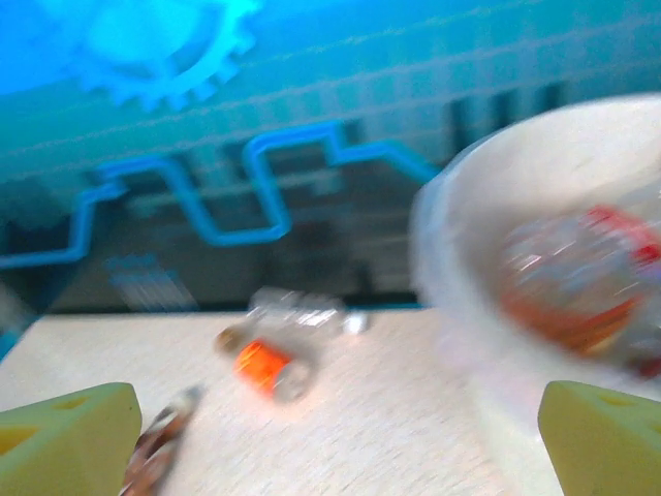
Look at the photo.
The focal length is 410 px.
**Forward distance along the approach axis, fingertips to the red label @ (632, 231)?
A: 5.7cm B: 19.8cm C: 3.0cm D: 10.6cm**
B: 19.8cm

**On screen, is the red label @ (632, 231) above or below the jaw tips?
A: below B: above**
B: above

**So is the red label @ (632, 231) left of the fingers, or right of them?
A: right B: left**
A: right

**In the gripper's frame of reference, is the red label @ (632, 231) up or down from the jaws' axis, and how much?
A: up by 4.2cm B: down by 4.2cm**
B: down by 4.2cm

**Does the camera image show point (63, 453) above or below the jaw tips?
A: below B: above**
A: below

